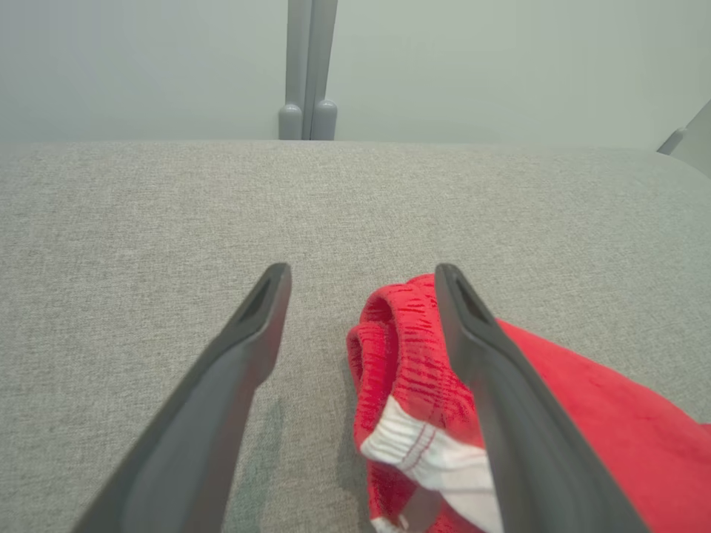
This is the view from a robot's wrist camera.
Relative to the camera, point (x=441, y=32) sits at a depth of 22.5 inches.
Relative to the camera, point (x=601, y=118) sits at a depth of 32.0 inches.
Relative to the camera, point (x=388, y=158) sits at a depth of 13.7 inches.
Relative to the camera, point (x=163, y=316) sits at a depth of 7.7 inches.
Relative to the camera, point (x=233, y=144) sits at a depth of 12.7 inches.
Relative to the camera, point (x=575, y=50) sits at a depth of 25.8 inches.
